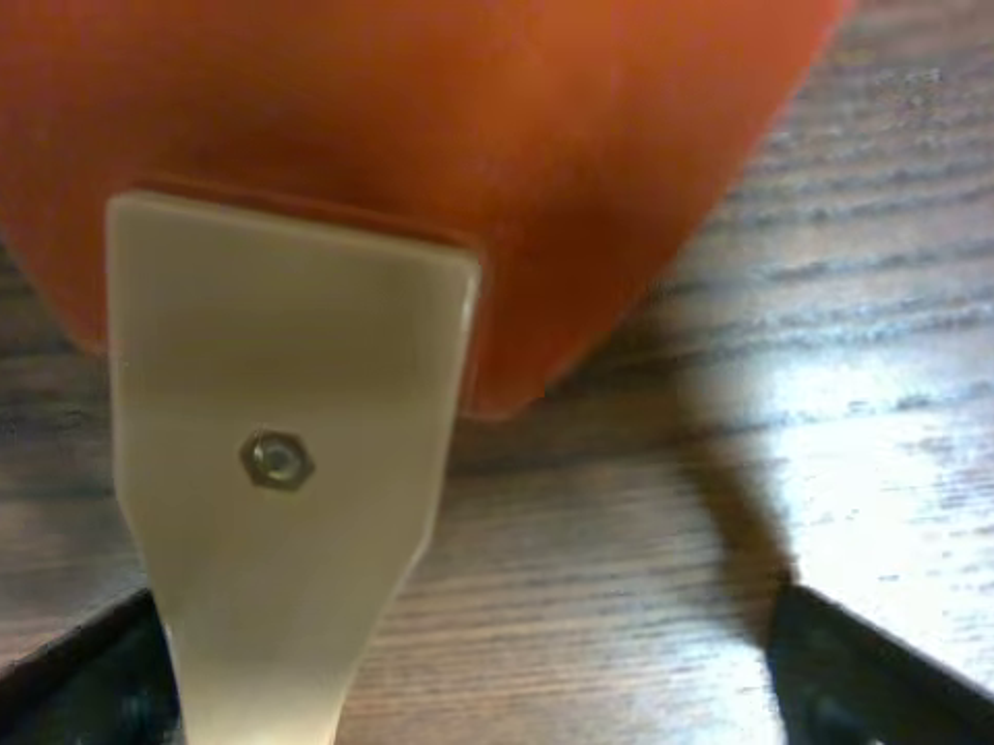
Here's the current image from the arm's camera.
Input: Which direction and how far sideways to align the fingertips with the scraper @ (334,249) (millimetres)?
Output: Approximately 12 millimetres left.
